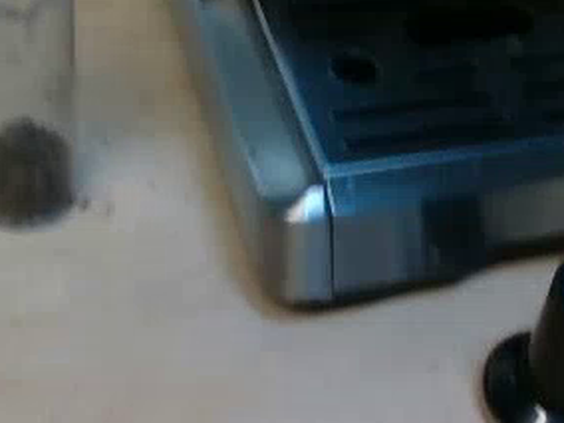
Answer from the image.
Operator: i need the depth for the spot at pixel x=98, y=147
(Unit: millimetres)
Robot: 510 millimetres.
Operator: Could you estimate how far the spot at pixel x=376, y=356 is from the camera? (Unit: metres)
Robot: 0.449 metres.
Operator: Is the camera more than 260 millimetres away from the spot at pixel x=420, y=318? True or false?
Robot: True.
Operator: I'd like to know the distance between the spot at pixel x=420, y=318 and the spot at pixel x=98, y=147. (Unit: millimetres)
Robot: 155 millimetres.
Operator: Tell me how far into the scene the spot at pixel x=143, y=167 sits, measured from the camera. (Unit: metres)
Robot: 0.504 metres.
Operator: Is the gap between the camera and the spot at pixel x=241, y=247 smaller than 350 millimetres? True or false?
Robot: False.
